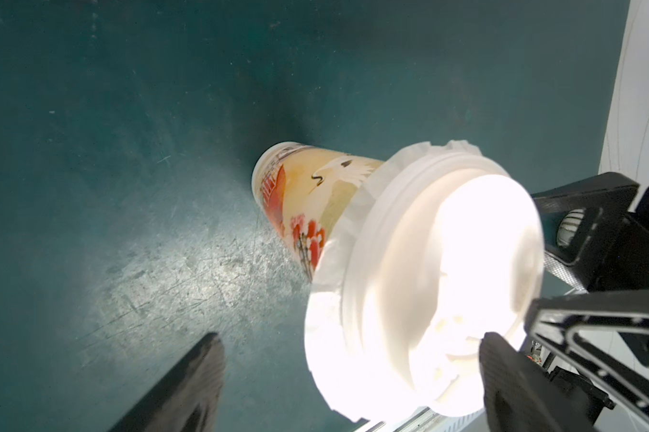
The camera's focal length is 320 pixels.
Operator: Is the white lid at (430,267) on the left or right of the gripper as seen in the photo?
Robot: right
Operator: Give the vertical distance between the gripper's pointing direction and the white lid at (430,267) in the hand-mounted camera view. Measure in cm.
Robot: up 1.9
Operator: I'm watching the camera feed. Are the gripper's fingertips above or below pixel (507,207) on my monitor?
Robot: below
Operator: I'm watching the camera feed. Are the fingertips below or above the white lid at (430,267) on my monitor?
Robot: below
